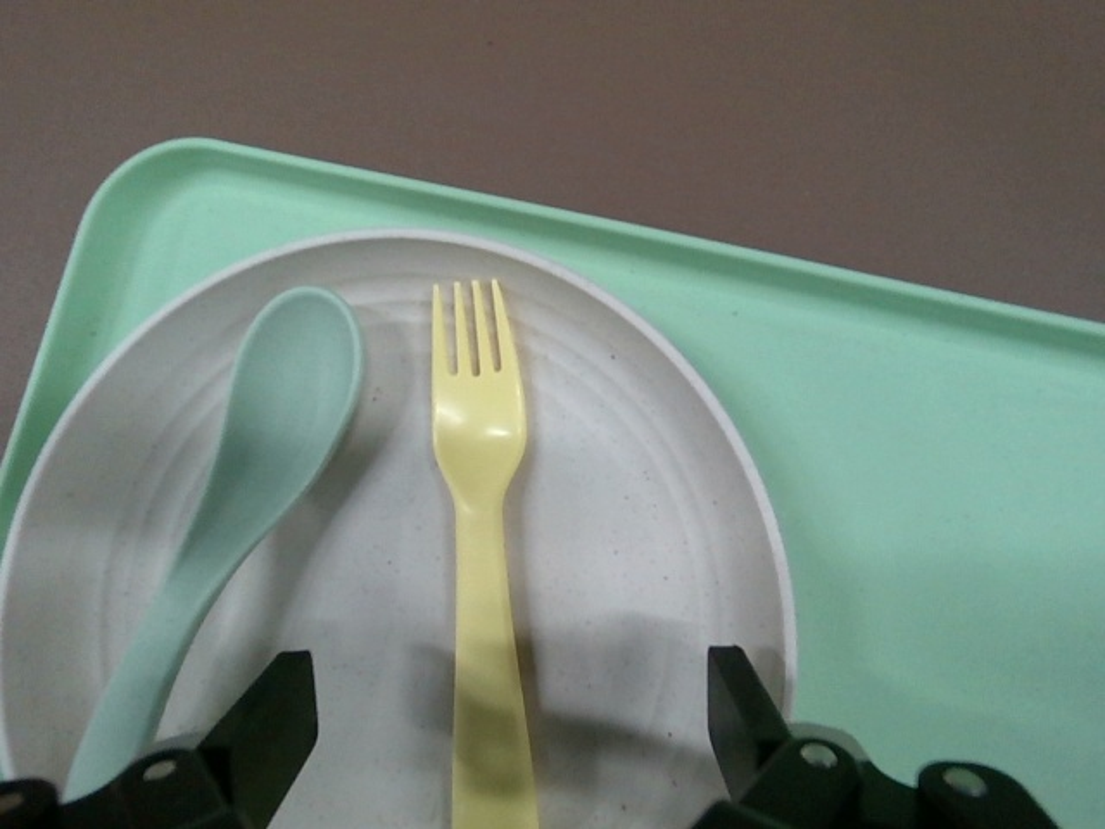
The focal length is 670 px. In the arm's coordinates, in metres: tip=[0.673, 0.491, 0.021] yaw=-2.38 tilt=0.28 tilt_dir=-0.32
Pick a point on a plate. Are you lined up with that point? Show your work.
Plate: pixel (646, 548)
Spot straight below the gripper: (516, 656)
Offset right in the picture ≈ 0.033 m
Offset up in the picture ≈ 0.026 m
Picture right, in the arm's axes = (cos(yaw), sin(yaw)) = (cos(-2.38), sin(-2.38)) = (-0.724, -0.690)
Picture up, in the arm's axes = (-sin(yaw), cos(yaw)) = (0.690, -0.724)
Move = offset right · picture right + offset up · picture up = 0.033 · (-0.724, -0.690) + 0.026 · (0.690, -0.724) = (-0.006, -0.042) m
Goal = tip + move = (0.673, 0.491) + (-0.006, -0.042) = (0.667, 0.449) m
Length of the move = √((-0.006)² + (-0.042)²) = 0.042 m
Lined up (within 0.02 m)? 0.042 ≥ 0.02, so no
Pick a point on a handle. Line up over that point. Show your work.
Handle: pixel (492, 764)
Spot straight below the gripper: (516, 656)
Offset right in the picture ≈ -0.006 m
Offset up in the picture ≈ -0.026 m
Picture right, in the arm's axes = (cos(yaw), sin(yaw)) = (cos(-2.38), sin(-2.38)) = (-0.724, -0.690)
Picture up, in the arm's axes = (-sin(yaw), cos(yaw)) = (0.690, -0.724)
Move = offset right · picture right + offset up · picture up = -0.006 · (-0.724, -0.690) + (-0.026) · (0.690, -0.724) = (-0.014, 0.023) m
Goal = tip + move = (0.673, 0.491) + (-0.014, 0.023) = (0.659, 0.514) m
Length of the move = √((-0.014)² + 0.023²) = 0.027 m
Already lined up (within 0.02 m)? 0.027 ≥ 0.02, so no
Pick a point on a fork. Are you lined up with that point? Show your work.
Fork: pixel (477, 396)
Spot straight below the gripper: (516, 656)
Offset right in the picture ≈ -0.010 m
Offset up in the picture ≈ 0.066 m
Picture right, in the arm's axes = (cos(yaw), sin(yaw)) = (cos(-2.38), sin(-2.38)) = (-0.724, -0.690)
Picture up, in the arm's axes = (-sin(yaw), cos(yaw)) = (0.690, -0.724)
Move = offset right · picture right + offset up · picture up = -0.010 · (-0.724, -0.690) + 0.066 · (0.690, -0.724) = (0.053, -0.041) m
Goal = tip + move = (0.673, 0.491) + (0.053, -0.041) = (0.726, 0.450) m
Length of the move = √(0.053² + (-0.041)²) = 0.067 m
Lined up (within 0.02 m)? 0.067 ≥ 0.02, so no
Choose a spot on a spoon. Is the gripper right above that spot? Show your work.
Spoon: pixel (301, 361)
Spot straight below the gripper: (516, 656)
Offset right in the picture ≈ -0.056 m
Offset up in the picture ≈ 0.076 m
Picture right, in the arm's axes = (cos(yaw), sin(yaw)) = (cos(-2.38), sin(-2.38)) = (-0.724, -0.690)
Picture up, in the arm's axes = (-sin(yaw), cos(yaw)) = (0.690, -0.724)
Move = offset right · picture right + offset up · picture up = -0.056 · (-0.724, -0.690) + 0.076 · (0.690, -0.724) = (0.093, -0.016) m
Goal = tip + move = (0.673, 0.491) + (0.093, -0.016) = (0.766, 0.475) m
Length of the move = √(0.093² + (-0.016)²) = 0.094 m
Lined up (within 0.02 m)? 0.094 ≥ 0.02, so no
